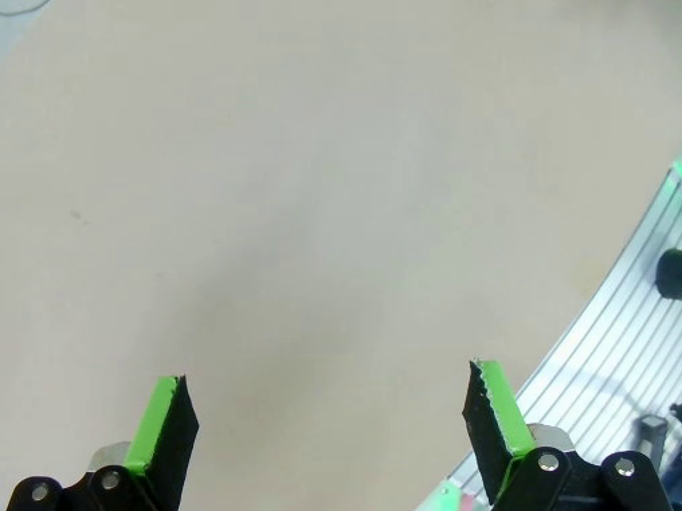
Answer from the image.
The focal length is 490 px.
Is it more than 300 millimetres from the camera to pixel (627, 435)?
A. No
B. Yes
B
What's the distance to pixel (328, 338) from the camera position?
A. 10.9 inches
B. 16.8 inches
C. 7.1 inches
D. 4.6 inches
B
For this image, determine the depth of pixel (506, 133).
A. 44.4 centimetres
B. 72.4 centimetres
A
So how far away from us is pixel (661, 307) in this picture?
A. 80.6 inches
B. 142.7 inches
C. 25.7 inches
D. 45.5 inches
C
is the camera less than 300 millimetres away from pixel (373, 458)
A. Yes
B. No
B
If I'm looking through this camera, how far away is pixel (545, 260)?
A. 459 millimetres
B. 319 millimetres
A
